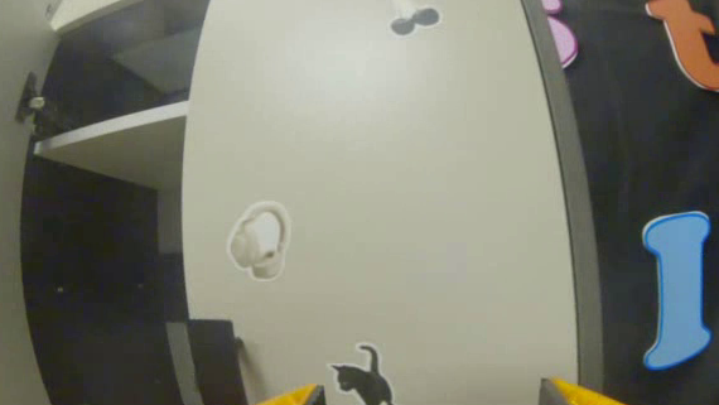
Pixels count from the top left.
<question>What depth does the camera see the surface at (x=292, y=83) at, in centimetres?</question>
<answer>I'd say 25.7 cm.</answer>
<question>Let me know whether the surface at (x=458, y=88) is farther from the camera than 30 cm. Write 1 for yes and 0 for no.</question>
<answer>0</answer>
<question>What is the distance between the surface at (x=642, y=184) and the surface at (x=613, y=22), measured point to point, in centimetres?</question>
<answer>Roughly 34.4 cm.</answer>
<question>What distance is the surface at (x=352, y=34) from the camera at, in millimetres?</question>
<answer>About 258 mm.</answer>
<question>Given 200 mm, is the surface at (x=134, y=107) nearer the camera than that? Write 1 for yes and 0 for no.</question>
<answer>0</answer>
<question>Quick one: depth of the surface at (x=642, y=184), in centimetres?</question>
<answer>It's about 50.0 cm away.</answer>
